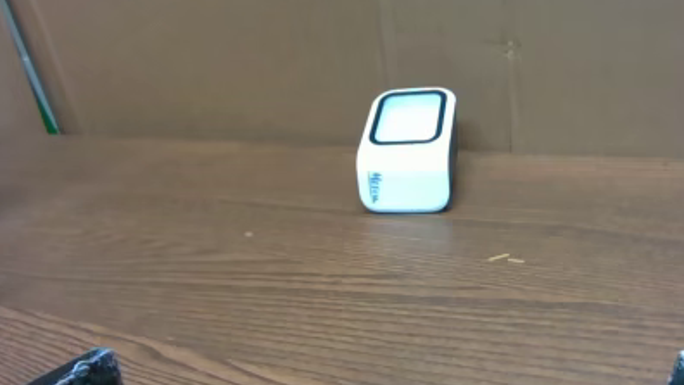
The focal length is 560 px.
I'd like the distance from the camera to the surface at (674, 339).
33.2cm.
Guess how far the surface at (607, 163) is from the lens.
56.2cm.
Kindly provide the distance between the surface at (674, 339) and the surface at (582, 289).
7.2cm.
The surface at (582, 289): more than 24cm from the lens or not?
Yes.
